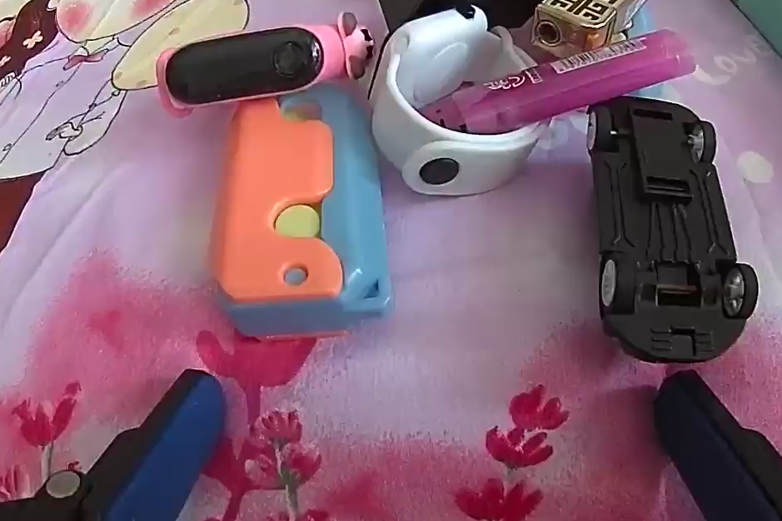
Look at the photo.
1. Moving the black toy car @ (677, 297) away from the photo's centre by pulling: which side is the puller on, right or left?
right
2. Turned upside down by a half turn, would the image show the black toy car in its right half?
no
